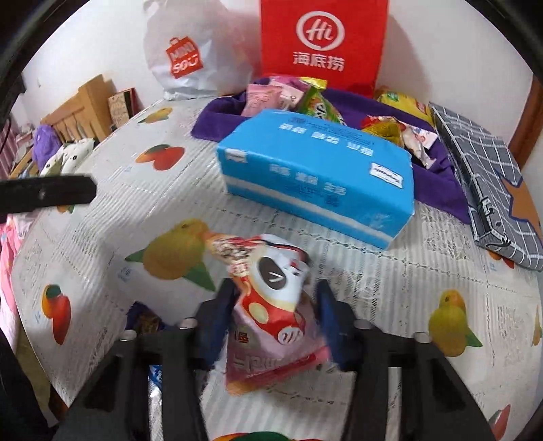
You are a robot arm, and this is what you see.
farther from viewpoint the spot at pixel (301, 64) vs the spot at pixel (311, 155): spot at pixel (301, 64)
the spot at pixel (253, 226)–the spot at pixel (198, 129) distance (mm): 182
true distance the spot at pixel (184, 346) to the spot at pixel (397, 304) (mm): 145
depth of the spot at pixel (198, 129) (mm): 253
